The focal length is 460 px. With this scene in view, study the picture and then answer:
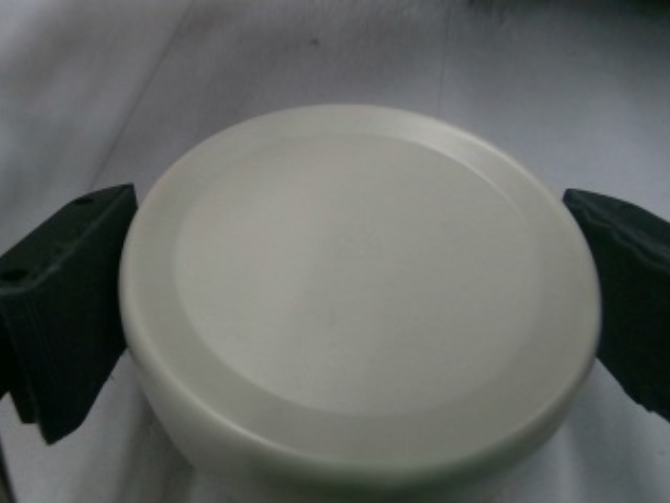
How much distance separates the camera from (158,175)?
0.128m

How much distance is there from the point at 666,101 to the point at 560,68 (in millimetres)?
36

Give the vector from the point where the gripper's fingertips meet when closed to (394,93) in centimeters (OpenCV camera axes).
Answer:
(1.9, -4.7, 4.1)

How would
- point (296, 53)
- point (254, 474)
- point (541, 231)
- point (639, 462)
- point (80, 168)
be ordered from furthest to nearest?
point (296, 53), point (80, 168), point (639, 462), point (541, 231), point (254, 474)

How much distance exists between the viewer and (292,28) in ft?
0.524

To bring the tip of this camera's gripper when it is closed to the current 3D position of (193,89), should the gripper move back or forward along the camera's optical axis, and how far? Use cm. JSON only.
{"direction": "forward", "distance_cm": 3.6}

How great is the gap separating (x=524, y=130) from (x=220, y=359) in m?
0.123

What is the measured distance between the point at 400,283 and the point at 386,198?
0.059ft

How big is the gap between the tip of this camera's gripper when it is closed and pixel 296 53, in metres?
0.079

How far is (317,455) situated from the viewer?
5.8cm

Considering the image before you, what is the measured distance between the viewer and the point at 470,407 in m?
0.063

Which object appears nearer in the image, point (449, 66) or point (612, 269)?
point (612, 269)

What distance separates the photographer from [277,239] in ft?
0.258

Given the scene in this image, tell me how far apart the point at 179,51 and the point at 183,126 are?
0.034 m

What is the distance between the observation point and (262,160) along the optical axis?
8.8cm

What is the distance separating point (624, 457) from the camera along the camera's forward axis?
0.335 feet

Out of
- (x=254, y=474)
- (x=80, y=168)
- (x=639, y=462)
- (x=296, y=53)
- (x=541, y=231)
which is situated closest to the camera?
(x=254, y=474)

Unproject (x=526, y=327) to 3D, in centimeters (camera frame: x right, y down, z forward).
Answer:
(3.0, 1.2, 7.1)

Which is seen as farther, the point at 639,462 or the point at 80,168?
the point at 80,168

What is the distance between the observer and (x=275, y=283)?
2.90 inches

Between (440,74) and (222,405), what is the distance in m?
0.133

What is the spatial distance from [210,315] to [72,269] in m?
0.023

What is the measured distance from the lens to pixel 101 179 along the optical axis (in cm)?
12.6

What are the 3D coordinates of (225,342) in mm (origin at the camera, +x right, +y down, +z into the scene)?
(-17, 14, 68)

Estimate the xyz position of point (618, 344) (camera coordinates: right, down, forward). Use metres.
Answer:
(0.050, 0.016, 0.082)

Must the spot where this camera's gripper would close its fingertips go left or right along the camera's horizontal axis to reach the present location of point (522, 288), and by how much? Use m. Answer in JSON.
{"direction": "right", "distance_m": 0.030}

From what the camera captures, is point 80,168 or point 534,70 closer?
point 80,168
